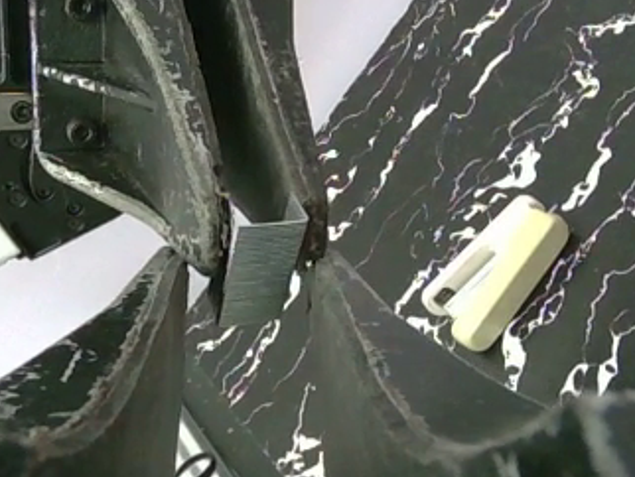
Operator: Using depth, how far is the surface at (93,115) from the surface at (373,379)? (in centimetres) Leave out the unit.
Robot: 11.3
Operator: quick q: the surface at (411,127) under 30 cm from the cam?
Robot: Nope.
Operator: Which is closer to where the photo was taken from, the surface at (93,115) or the surface at (144,432)?
Robot: surface at (144,432)
Operator: Order the surface at (574,85) and the surface at (539,363) by distance to the camera: which is closest?
Robot: surface at (539,363)
Operator: Given the surface at (541,119) and the surface at (373,379), return the one farther from the camera.
Robot: surface at (541,119)
